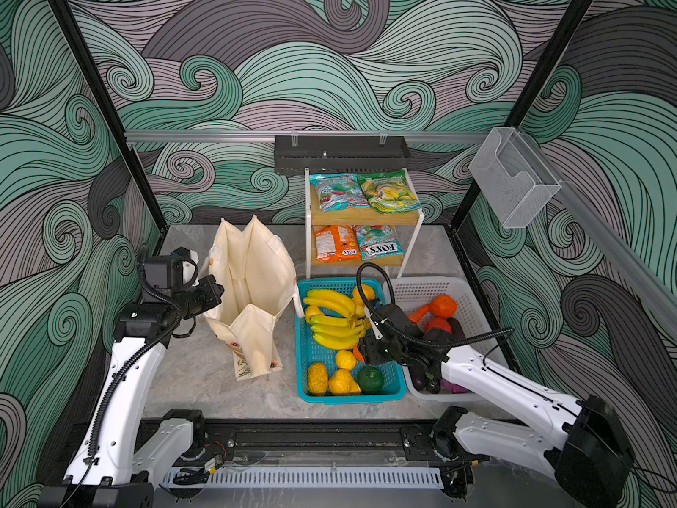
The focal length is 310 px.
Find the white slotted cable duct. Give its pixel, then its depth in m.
(405, 476), 0.715 m
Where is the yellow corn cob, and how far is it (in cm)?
(318, 377), 80.8 cm
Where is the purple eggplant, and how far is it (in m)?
(414, 367), 0.583 m
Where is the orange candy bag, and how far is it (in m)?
(333, 243), 0.934 m
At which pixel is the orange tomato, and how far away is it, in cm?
(442, 306), 93.3 cm
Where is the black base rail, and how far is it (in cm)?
(232, 440), 75.0 cm
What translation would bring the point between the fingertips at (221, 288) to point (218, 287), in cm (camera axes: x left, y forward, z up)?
0.3, -1.9, 0.6
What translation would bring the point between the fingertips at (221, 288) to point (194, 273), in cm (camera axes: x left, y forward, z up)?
2.3, -13.2, 4.7
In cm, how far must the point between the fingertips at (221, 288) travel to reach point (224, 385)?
29.7
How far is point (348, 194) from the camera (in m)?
0.79
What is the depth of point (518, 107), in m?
0.90
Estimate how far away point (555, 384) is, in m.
0.81
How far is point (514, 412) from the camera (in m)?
0.47
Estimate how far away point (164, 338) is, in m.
0.46
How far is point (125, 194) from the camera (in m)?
1.02
